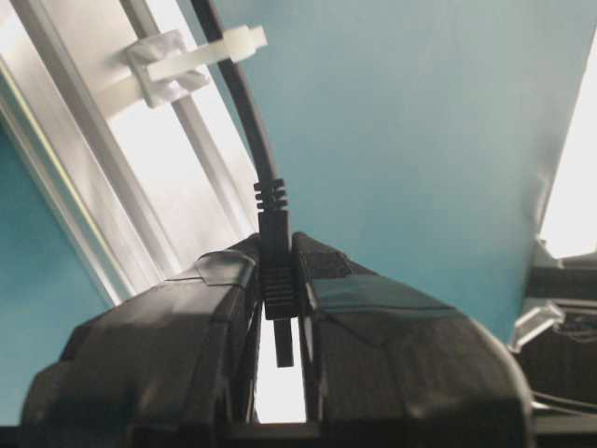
1. Verify: the spot at pixel (232, 187) has smaller depth from the camera than the spot at pixel (468, 259).
Yes
2. Verify: the spot at pixel (545, 271) has smaller depth from the camera than the spot at pixel (62, 48).
No
3. Verify: the spot at pixel (498, 98) has smaller depth from the camera than the spot at pixel (21, 179).
No
4. What is the distance between the camera and the spot at pixel (442, 269)?
Approximately 303 mm.
5. What's the 3D distance the spot at pixel (232, 187) to the spot at pixel (442, 269)?
Roughly 149 mm.
6. What distance is there between the spot at pixel (21, 179) and the spot at pixel (545, 271)?
I'd say 274 mm.
